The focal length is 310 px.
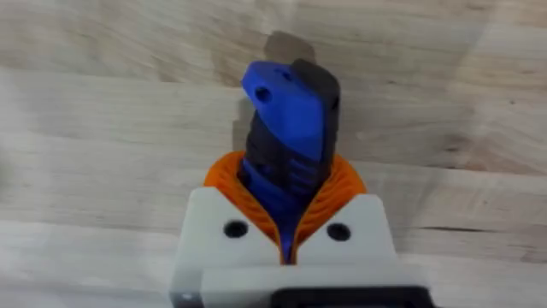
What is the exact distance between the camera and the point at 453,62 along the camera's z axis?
0.546 feet

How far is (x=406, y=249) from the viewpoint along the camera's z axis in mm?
248

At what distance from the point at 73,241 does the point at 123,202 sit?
0.074 meters

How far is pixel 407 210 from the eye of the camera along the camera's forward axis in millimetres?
227

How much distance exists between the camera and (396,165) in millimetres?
206

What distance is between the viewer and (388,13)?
15.5cm

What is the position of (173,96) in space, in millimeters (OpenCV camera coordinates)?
(-62, -32, 187)

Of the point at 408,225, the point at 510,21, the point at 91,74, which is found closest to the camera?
the point at 510,21

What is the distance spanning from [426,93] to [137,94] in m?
0.169

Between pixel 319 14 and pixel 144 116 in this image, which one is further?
pixel 144 116

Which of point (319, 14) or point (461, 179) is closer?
point (319, 14)

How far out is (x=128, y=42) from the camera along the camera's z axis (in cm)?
17.0

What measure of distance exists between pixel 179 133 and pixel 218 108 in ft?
0.107

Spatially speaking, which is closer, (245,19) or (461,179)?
(245,19)

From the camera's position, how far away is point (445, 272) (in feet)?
0.855

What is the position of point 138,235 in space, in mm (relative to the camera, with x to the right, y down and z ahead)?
(-114, 71, 258)

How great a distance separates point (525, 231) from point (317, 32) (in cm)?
21.4

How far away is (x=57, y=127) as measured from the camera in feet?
0.670

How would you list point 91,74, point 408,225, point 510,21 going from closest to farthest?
point 510,21, point 91,74, point 408,225

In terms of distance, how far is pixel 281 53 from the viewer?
17.0cm

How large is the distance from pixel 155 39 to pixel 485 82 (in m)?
0.182

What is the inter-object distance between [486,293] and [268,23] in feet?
0.949

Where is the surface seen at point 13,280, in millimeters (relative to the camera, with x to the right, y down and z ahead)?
(-254, 126, 301)
